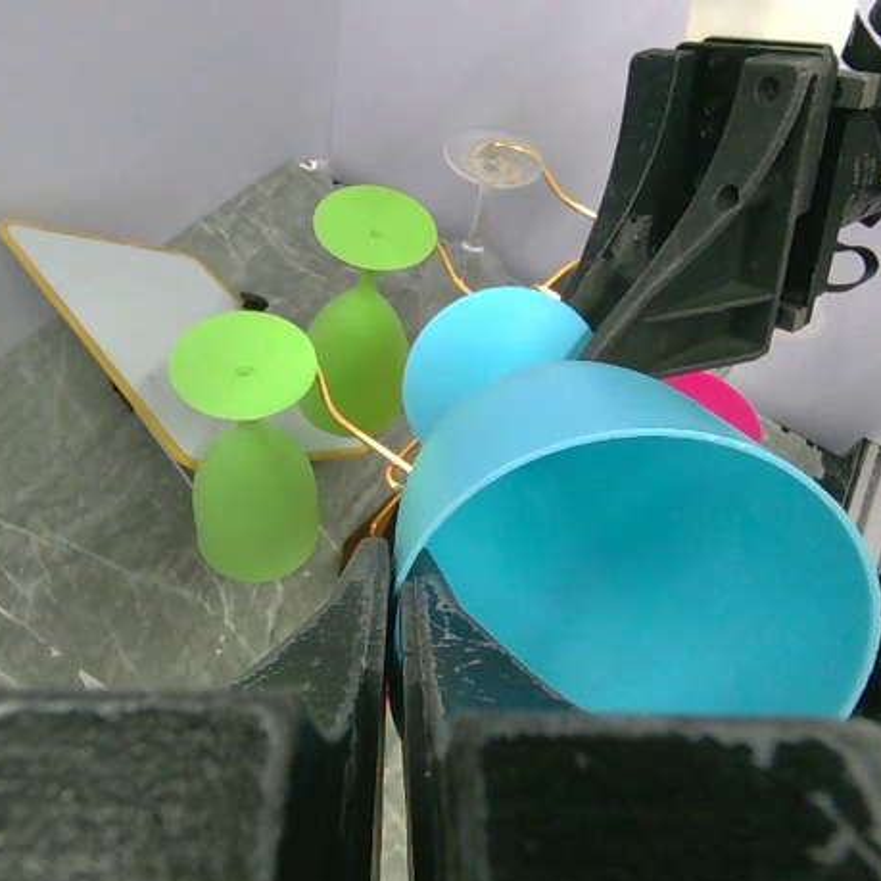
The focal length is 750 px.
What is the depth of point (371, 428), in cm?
56.5
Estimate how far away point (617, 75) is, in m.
0.696
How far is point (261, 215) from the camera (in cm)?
85.6
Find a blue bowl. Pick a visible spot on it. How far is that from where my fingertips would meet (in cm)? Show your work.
Where the fingertips would meet: at (411, 560), depth ~ 14.9 cm
Blue bowl: at (661, 567), depth ~ 17.9 cm
Ahead = object depth - fingertip depth = 17.9 - 14.9 = 3.0 cm
Right of the fingertips ~ 6.0 cm
Down from the fingertips ~ 0.5 cm
Straight-line distance = sqrt(ahead**2 + right**2 + down**2) = sqrt(3.0**2 + 6.0**2 + 0.5**2) = 6.7 cm
